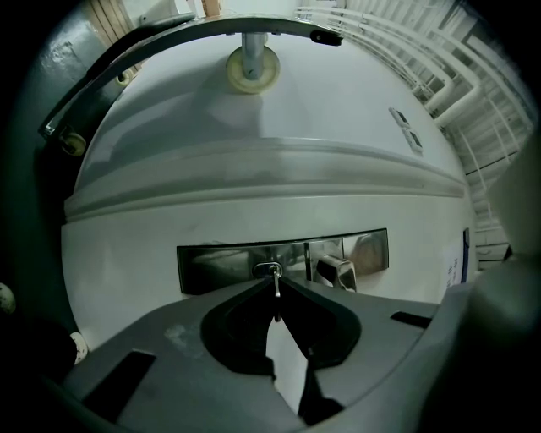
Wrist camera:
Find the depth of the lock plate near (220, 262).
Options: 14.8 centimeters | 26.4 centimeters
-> 14.8 centimeters
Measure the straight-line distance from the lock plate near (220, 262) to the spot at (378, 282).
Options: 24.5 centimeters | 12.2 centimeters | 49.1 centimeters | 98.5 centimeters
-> 24.5 centimeters
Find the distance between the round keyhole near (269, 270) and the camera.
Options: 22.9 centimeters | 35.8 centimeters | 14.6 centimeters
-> 14.6 centimeters
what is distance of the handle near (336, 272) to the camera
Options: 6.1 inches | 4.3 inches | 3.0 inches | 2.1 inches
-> 4.3 inches
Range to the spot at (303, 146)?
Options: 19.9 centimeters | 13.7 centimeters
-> 19.9 centimeters
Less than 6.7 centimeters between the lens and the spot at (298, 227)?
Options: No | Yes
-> No
